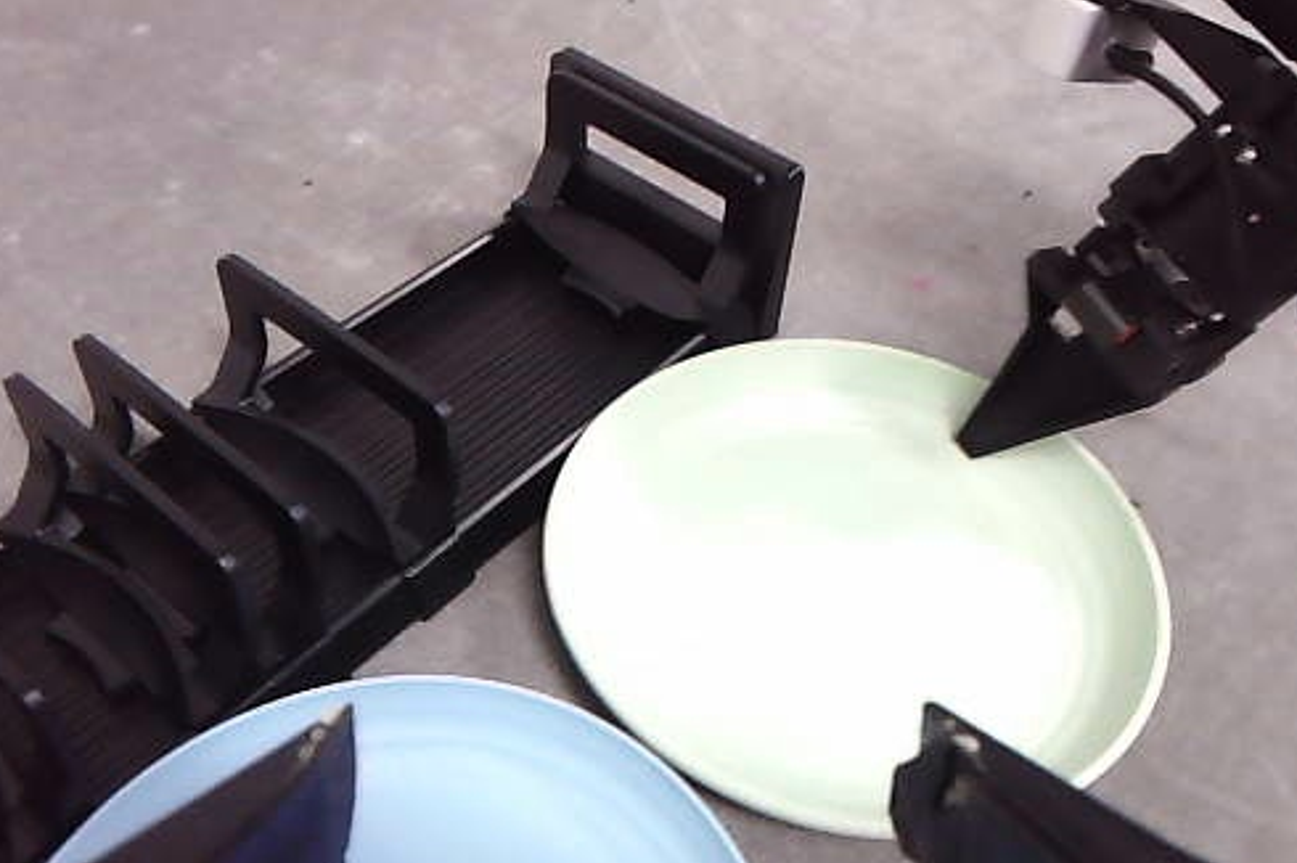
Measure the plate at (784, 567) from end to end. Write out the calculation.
Actual size ≈ 19.8 cm
Edges: (596, 420), (1112, 758)
Size in the image = √((1112 − 596)² + (758 − 420)²) = 617 px
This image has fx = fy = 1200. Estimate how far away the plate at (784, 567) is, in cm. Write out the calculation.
Depth = focal length × actual size / size in the image = 1200 × 19.8 / 617 = 38.5 cm
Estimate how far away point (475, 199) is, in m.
0.527
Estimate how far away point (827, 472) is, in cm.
43.4
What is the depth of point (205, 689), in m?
0.357
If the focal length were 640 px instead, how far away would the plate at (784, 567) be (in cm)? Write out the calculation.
Depth = focal length × actual size / size in the image = 640 × 19.8 / 617 = 20.5 cm
